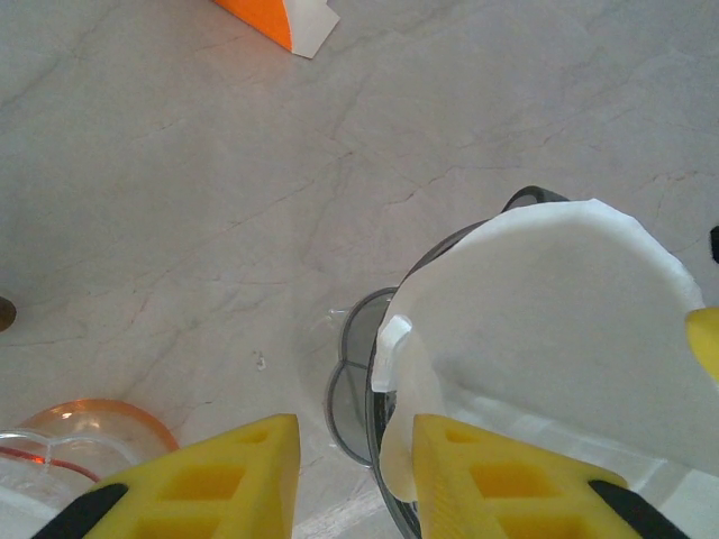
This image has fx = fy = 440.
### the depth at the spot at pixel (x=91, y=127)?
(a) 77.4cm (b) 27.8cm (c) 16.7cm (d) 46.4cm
(b)

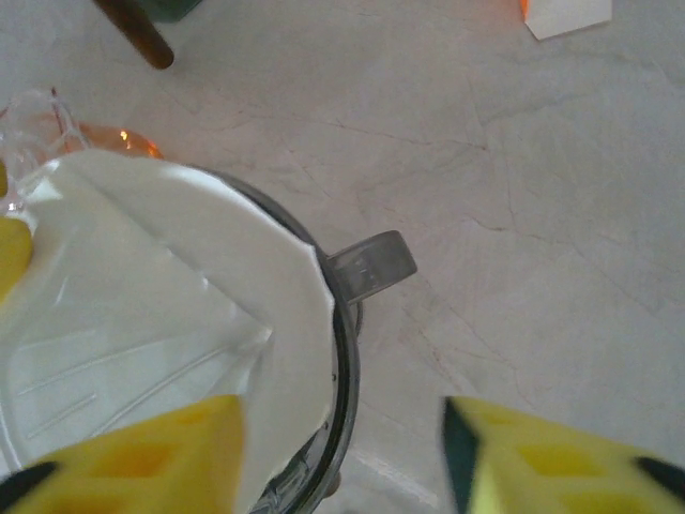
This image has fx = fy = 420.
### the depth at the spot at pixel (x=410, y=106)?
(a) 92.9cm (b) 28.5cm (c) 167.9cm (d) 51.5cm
(b)

